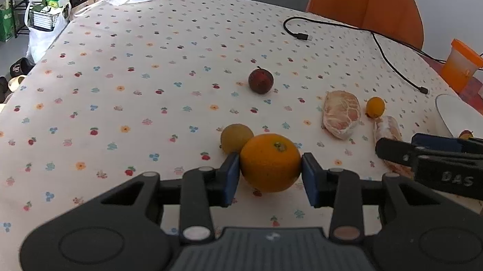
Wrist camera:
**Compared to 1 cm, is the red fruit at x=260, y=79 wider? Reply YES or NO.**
YES

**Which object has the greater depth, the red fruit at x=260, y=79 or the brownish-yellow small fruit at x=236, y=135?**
red fruit

